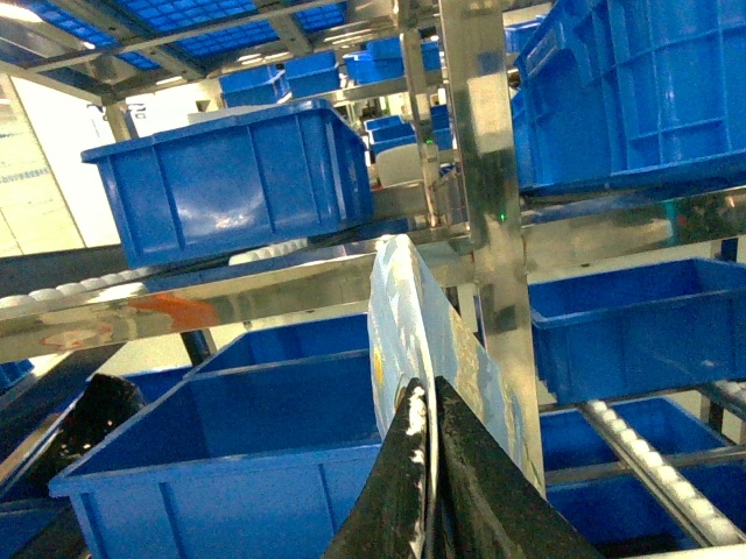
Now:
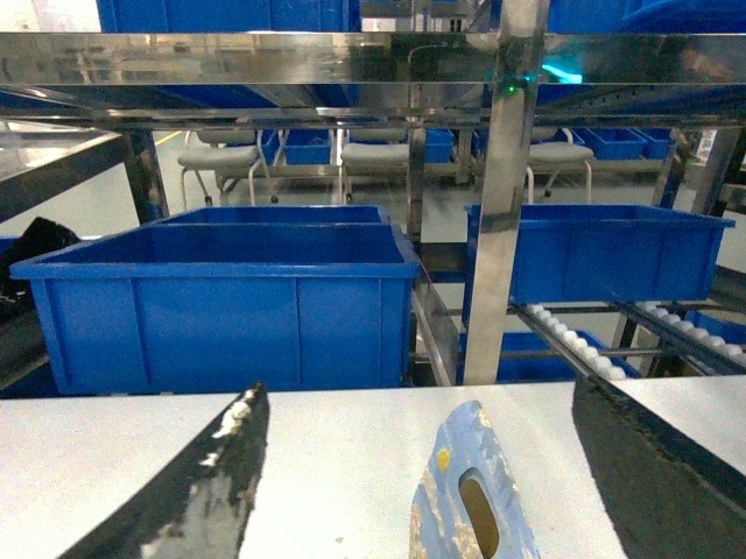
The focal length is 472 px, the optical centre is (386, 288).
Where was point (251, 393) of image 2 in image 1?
on the gripper
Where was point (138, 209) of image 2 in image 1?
[187, 342]
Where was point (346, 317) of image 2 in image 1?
hidden
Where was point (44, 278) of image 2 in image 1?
[80, 493]
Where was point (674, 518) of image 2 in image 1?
on the gripper
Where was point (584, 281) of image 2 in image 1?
[647, 368]
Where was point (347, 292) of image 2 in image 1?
hidden
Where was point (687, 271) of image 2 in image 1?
out of view
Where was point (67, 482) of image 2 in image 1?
out of view
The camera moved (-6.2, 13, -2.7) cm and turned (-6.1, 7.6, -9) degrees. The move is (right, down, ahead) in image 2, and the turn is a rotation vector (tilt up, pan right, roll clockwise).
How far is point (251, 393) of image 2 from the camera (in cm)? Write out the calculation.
In image 1: it moves with the camera, so can't triangulate
Depth ≈ 9.2 cm
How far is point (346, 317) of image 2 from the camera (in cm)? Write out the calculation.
In image 1: hidden, so can't triangulate
Depth ≈ 56.4 cm
